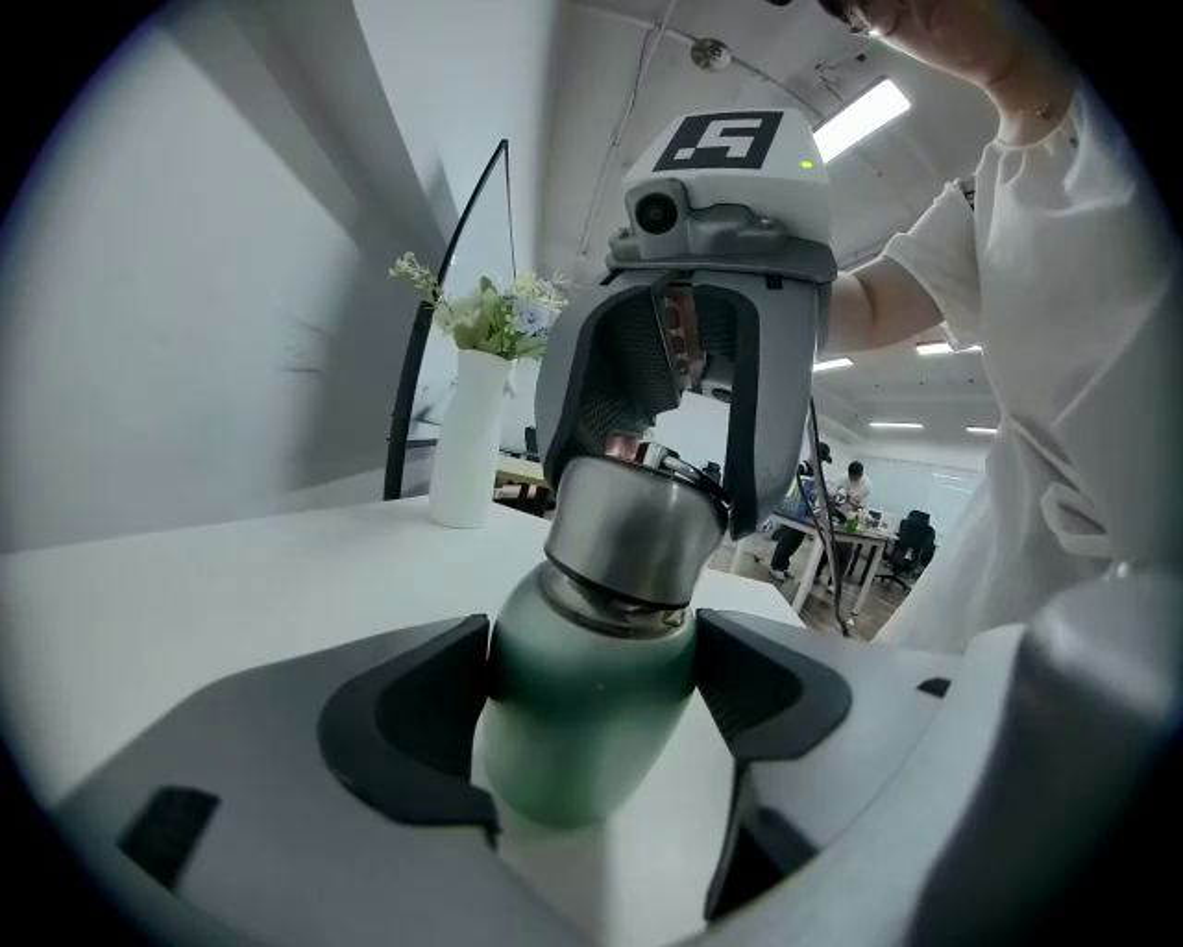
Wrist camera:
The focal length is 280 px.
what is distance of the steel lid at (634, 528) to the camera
7.4 cm.

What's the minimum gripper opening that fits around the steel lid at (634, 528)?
5.0 cm.

